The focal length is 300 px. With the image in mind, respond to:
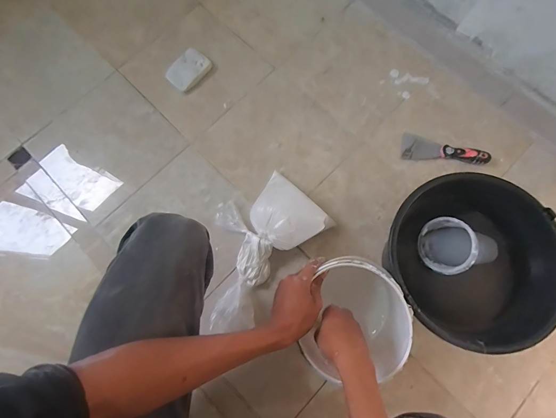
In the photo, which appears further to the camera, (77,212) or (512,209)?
(77,212)

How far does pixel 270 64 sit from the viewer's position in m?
0.759

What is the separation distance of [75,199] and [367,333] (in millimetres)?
714

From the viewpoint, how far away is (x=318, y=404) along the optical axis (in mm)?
597

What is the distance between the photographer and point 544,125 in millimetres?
691

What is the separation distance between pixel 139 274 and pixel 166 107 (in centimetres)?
51.0

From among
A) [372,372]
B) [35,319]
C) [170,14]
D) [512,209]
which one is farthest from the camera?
[170,14]

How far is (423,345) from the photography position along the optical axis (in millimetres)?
610

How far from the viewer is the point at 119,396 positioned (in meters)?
0.290

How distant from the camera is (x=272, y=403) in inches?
23.83

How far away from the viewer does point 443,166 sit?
2.290 ft

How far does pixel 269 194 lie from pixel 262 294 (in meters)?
0.214

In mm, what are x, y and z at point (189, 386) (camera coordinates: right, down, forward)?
(-101, 202, 341)

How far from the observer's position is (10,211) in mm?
685

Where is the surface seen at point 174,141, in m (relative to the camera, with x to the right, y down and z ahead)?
(-0.248, -0.163, 0.719)

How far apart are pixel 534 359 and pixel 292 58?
846mm

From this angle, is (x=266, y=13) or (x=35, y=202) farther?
(x=266, y=13)

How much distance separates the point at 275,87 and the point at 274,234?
385 mm

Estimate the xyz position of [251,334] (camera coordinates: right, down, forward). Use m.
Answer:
(-0.035, 0.167, 0.397)

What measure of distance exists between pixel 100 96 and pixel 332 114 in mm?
557

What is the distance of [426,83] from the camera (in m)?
0.751

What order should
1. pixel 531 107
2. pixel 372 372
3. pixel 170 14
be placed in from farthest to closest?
pixel 170 14 → pixel 531 107 → pixel 372 372

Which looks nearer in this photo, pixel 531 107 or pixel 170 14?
pixel 531 107
